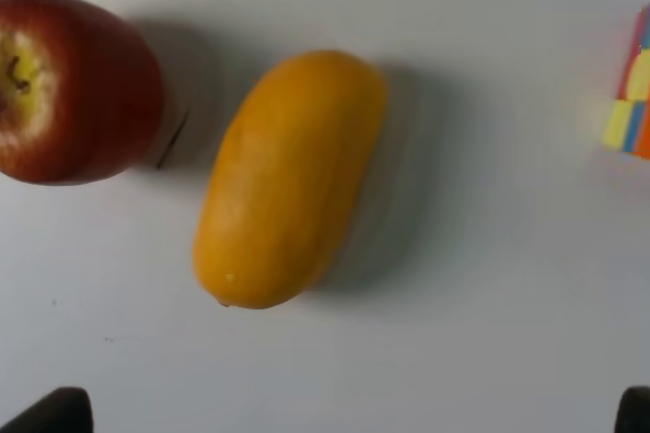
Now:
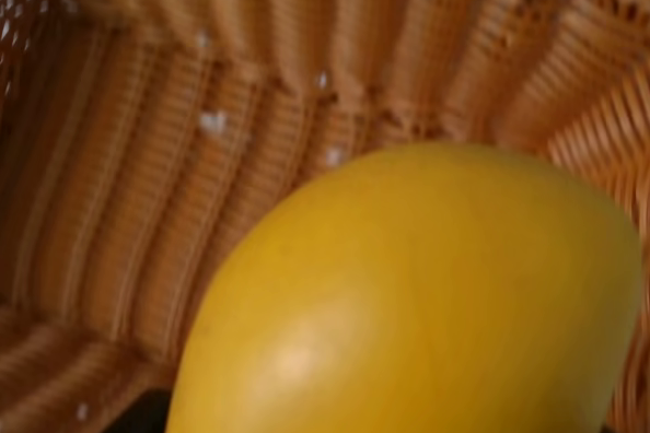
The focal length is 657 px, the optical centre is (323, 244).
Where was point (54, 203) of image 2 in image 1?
out of view
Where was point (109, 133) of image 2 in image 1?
out of view
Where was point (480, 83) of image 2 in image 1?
out of view
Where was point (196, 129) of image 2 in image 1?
out of view
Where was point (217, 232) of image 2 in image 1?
out of view
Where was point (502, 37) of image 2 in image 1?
out of view
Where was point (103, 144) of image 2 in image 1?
out of view
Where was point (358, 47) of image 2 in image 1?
out of view
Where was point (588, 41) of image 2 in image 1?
out of view
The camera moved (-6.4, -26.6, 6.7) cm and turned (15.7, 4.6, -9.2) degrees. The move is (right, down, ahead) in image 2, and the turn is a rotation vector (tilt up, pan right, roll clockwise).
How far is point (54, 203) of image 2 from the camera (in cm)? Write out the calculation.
Match in image 1: out of view, so can't triangulate
Depth by eye ≈ 27.7 cm
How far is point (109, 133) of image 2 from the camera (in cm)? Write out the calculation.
Match in image 1: out of view, so can't triangulate
Depth by eye ≈ 27.7 cm
